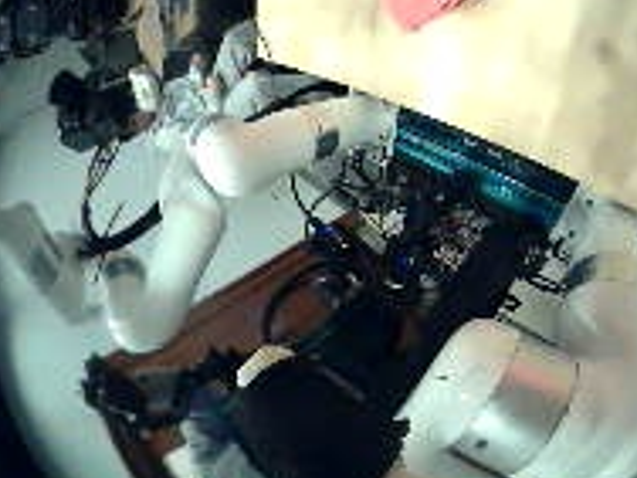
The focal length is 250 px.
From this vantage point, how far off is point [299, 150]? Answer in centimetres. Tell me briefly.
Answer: 36 cm or so.
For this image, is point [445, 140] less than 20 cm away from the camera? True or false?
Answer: false
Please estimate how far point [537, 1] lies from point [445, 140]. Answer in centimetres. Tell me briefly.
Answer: ~25 cm
